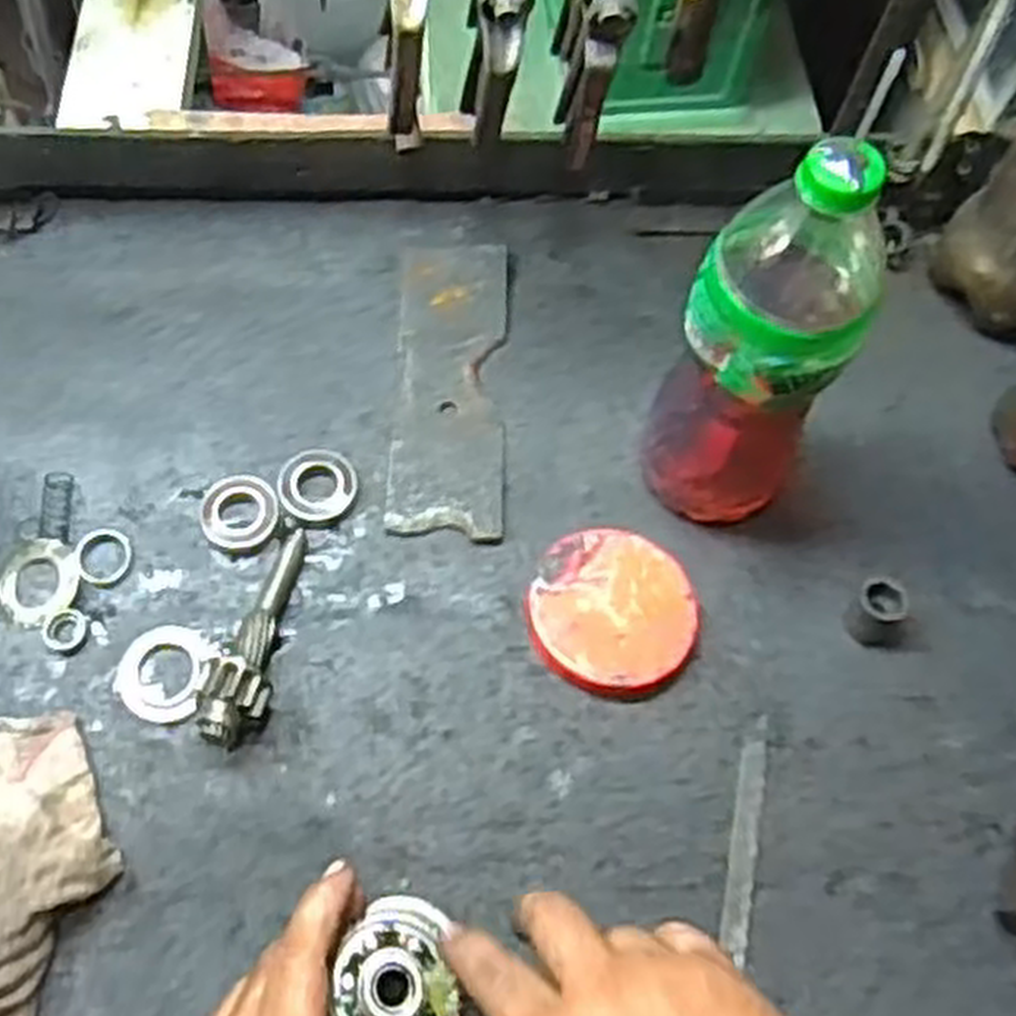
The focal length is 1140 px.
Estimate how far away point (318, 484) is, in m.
0.678
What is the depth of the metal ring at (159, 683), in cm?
62.2
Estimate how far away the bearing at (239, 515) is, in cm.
67.3
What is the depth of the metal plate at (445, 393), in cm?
71.9
